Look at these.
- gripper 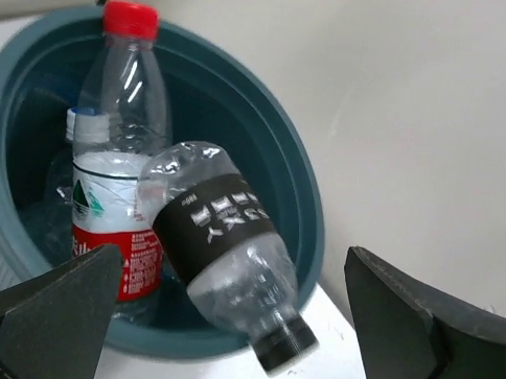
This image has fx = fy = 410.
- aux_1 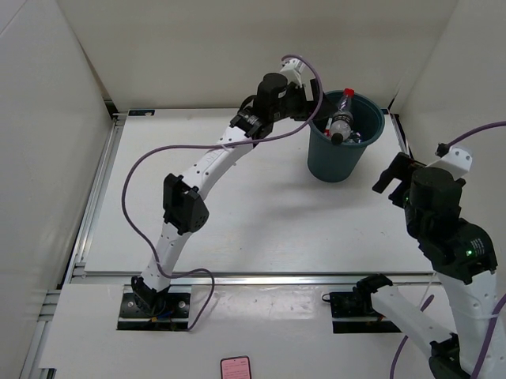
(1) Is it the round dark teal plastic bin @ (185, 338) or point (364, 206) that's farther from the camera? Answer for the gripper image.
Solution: point (364, 206)
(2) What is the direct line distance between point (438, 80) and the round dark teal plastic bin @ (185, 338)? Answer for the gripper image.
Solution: roughly 42.7 cm
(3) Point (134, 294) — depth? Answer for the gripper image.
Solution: roughly 26.3 cm
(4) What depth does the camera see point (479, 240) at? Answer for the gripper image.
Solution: roughly 55.2 cm
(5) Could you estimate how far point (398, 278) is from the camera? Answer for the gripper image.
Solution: roughly 10.8 cm
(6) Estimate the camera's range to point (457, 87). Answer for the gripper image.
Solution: roughly 47.9 cm
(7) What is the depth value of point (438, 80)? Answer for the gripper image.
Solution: roughly 48.6 cm
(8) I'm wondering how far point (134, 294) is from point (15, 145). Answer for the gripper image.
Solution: roughly 12.0 cm
